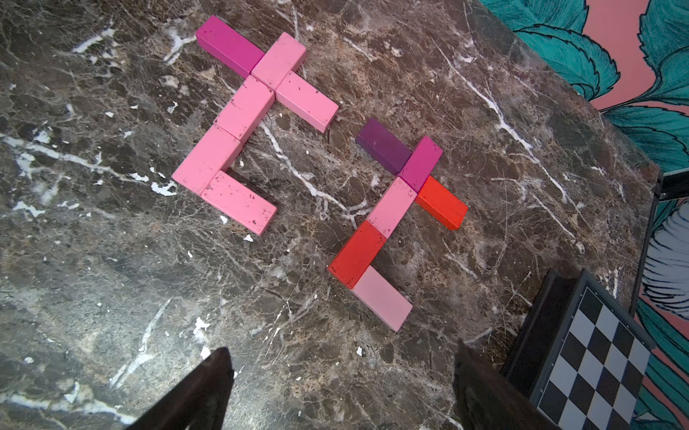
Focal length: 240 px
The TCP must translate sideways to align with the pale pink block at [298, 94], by 0.05 metres left.
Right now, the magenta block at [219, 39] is 0.29 metres from the gripper tips.
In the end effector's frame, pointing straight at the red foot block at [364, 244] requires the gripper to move down.
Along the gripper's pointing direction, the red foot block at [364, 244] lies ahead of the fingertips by 0.15 metres.
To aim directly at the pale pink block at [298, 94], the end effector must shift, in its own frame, up.
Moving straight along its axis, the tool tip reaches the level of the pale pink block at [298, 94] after 0.22 metres.
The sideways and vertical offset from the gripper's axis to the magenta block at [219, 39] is 0.12 metres left and 0.13 metres up.
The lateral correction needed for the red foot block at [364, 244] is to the right.
